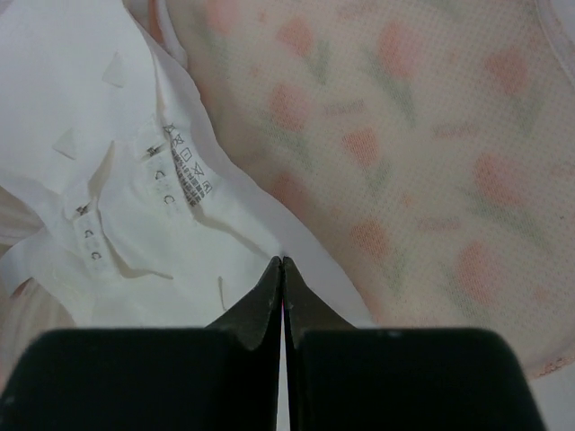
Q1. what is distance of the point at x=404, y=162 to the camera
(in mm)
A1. About 179 mm.

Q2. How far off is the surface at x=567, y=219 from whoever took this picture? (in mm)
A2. About 164 mm.

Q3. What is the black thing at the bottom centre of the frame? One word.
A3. Gripper

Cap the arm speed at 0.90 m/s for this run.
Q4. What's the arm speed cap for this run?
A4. 0.90 m/s

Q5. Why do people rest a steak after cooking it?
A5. Resting lets the juices settle back into the meat so fewer run out when you cut it.

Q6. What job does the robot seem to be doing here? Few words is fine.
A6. Handling or sorting fabric items

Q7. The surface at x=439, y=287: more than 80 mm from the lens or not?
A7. Yes.

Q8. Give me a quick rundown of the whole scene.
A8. A black two-finger gripper points up from the bottom of the frame over a pile of soft material. On the left is crumpled white fabric with straps and some dark lettering, and on the right is a pale, peach-toned mesh-like sheet with blurry reddish and green prints. The picture is fairly dim.

